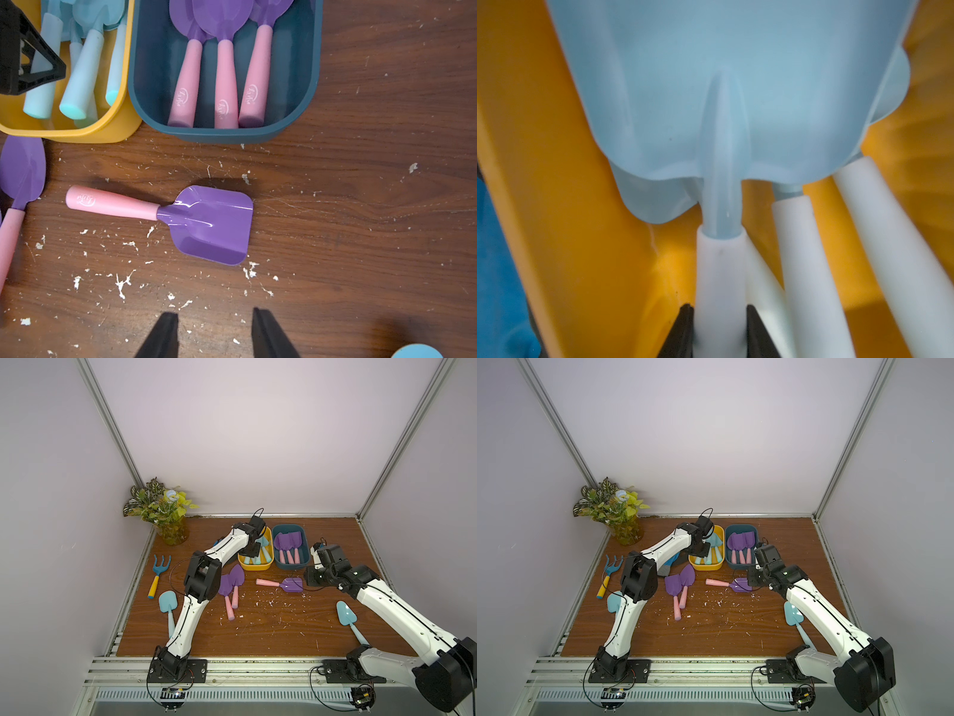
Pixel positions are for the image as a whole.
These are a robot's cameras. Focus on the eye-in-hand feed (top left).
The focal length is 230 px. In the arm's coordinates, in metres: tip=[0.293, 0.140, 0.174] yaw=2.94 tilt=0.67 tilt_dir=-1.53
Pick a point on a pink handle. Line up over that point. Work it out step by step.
Pink handle: at (121, 205)
Where the gripper would land: (235, 272)
Error right in the image ≈ -0.125 m
Error up in the image ≈ 0.065 m
Image right, in the arm's axes = (cos(yaw), sin(yaw)) = (cos(2.94), sin(2.94)) = (-0.980, 0.200)
Image up, in the arm's axes = (-sin(yaw), cos(yaw)) = (-0.200, -0.980)
Move = error right × image right + error up × image up = -0.125 × (-0.980, 0.200) + 0.065 × (-0.200, -0.980) = (0.110, -0.089) m
Target = tip + move = (0.293, 0.140) + (0.110, -0.089) = (0.403, 0.051) m
Length of the move = √(0.110² + (-0.089)²) = 0.141 m
Lined up before the move (within 0.02 m)? 0.141 ≥ 0.02, so no
